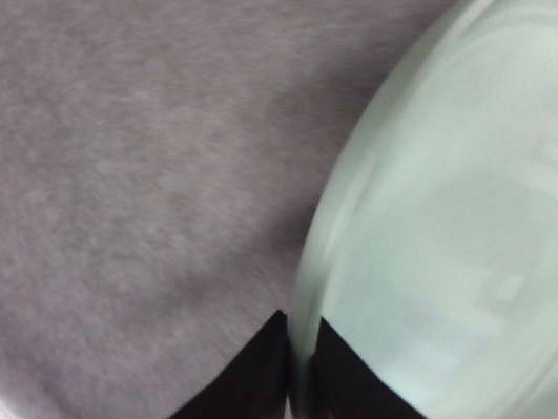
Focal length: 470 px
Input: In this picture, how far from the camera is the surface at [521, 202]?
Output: 16.5 cm.
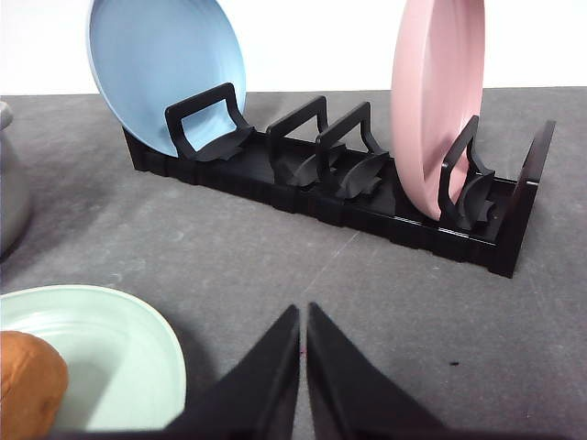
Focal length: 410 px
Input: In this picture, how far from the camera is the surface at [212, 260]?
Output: 33.6 cm.
